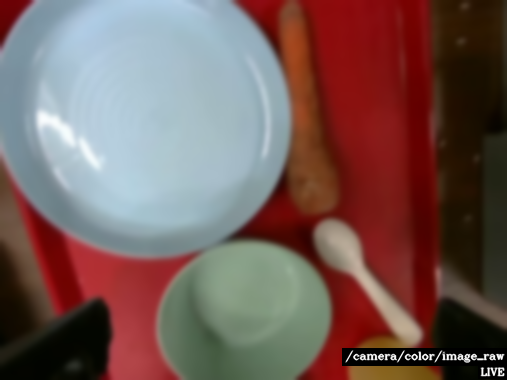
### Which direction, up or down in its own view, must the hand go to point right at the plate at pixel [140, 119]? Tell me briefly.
Up.

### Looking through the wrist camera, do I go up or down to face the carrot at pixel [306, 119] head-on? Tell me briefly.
In the picture, up.

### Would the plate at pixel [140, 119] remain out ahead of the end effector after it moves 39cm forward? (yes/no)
no

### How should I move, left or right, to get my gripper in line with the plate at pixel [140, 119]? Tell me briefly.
I'm going with left.

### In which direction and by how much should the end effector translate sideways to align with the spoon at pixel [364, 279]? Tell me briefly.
About 7.6cm to the right, I think.

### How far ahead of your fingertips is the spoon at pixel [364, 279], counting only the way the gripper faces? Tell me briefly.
The spoon at pixel [364, 279] is 15.6cm ahead.

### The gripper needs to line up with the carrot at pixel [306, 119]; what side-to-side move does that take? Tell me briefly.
Probably 2.2cm to the right.

